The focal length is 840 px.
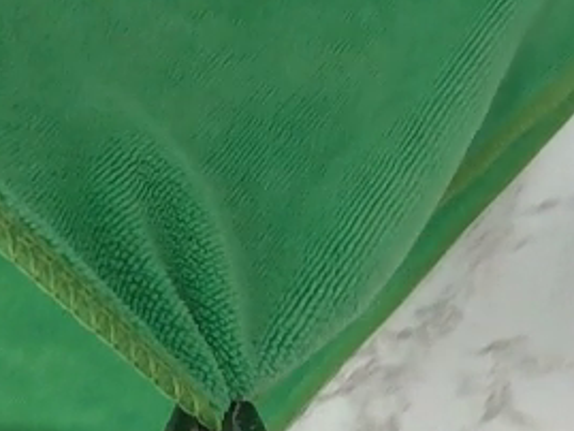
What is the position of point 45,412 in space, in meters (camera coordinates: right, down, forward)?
(-0.080, 0.065, 0.266)

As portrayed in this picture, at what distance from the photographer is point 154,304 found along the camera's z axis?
5.43 inches

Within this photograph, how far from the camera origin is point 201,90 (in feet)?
0.66

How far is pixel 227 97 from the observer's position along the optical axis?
20.2 centimetres

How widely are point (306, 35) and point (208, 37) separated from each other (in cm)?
2.5

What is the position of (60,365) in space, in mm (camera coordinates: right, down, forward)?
(-74, 49, 264)

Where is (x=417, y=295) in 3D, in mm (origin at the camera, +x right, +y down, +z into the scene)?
(39, 25, 256)

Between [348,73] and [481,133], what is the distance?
5.0 centimetres

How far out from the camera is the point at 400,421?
0.26 meters

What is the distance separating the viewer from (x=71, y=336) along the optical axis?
0.862 ft

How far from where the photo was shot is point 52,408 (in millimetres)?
265

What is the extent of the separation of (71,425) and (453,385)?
12.4 cm

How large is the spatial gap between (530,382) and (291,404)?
0.07 metres

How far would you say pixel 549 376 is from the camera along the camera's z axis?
0.26m

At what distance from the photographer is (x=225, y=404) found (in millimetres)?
130

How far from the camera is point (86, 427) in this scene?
26.5 centimetres
